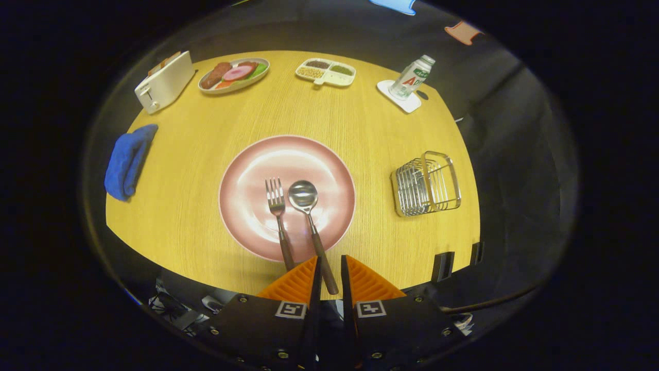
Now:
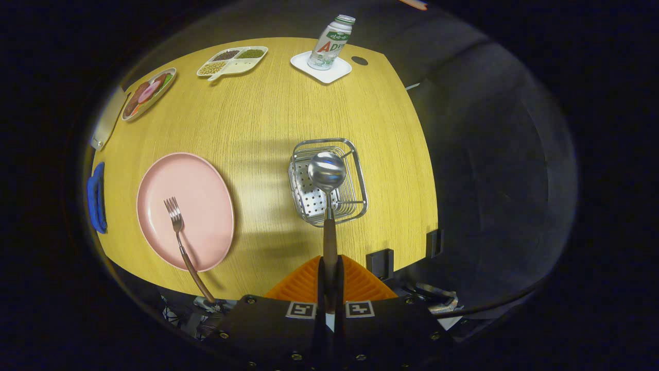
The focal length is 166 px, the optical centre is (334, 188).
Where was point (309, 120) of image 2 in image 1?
[401, 140]
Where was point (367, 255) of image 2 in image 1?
[436, 255]
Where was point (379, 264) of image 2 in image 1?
[443, 264]
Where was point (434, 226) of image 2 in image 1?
[477, 239]
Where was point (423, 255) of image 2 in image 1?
[469, 262]
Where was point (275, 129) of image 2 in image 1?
[378, 142]
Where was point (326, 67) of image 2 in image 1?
[404, 98]
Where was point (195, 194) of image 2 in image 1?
[305, 180]
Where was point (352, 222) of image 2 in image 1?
[429, 225]
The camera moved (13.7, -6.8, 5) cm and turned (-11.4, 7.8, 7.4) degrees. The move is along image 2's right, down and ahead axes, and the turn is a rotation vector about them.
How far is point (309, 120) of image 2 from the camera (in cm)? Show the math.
Match in image 1: (401, 140)
Lens distortion: too large to triangulate
Depth ≈ 28.8 cm
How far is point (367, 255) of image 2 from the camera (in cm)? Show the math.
Match in image 1: (436, 255)
Lens distortion: too large to triangulate
Depth ≈ 29.3 cm
